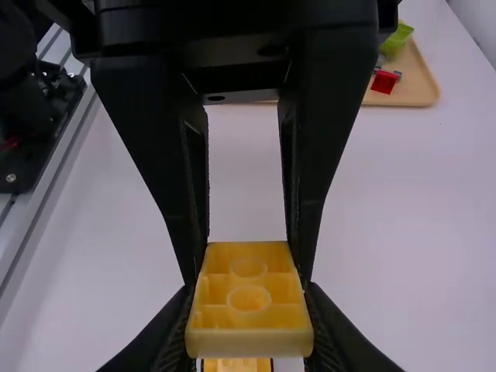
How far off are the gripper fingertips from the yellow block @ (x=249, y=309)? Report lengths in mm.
7 mm.

